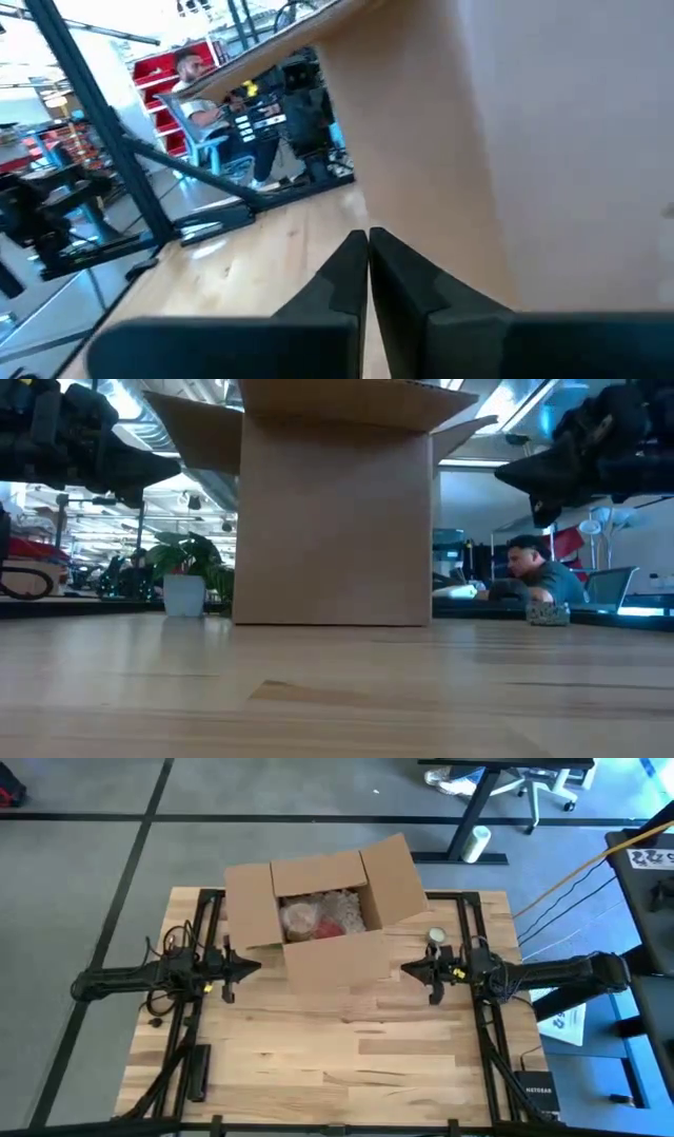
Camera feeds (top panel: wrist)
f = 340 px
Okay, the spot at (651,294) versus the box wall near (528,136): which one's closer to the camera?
the box wall near (528,136)
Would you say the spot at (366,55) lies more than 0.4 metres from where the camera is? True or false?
false
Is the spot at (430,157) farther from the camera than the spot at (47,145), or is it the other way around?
the spot at (47,145)
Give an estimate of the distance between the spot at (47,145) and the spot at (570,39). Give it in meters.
roughly 4.148 metres
